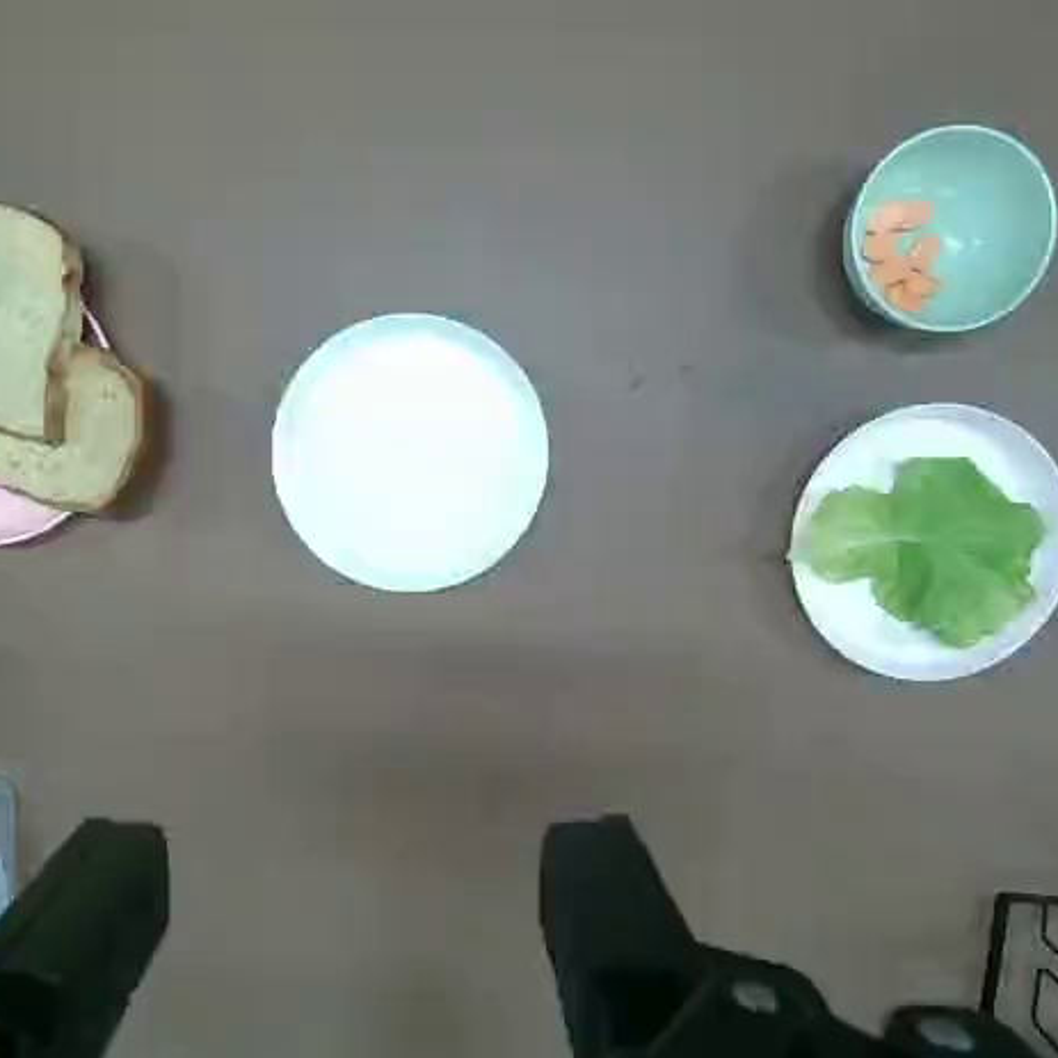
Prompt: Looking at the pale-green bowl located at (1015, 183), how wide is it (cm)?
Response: 12.6 cm or so.

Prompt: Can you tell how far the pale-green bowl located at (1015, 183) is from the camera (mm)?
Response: I'd say 541 mm.

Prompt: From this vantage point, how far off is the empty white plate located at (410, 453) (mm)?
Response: It's 598 mm away.

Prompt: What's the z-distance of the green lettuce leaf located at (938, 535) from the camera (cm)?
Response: It's about 58.2 cm away.

